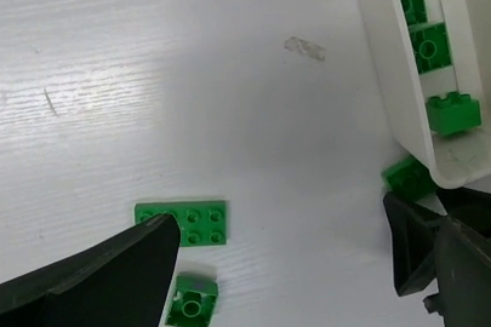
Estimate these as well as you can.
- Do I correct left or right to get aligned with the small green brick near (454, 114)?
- From what I can see, right.
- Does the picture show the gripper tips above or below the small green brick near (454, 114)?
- In the picture, the gripper tips are below the small green brick near (454, 114).
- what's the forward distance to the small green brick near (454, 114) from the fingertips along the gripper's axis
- 6.7 in or so.
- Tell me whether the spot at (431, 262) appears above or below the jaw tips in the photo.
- In the photo, the spot at (431, 262) is below the jaw tips.
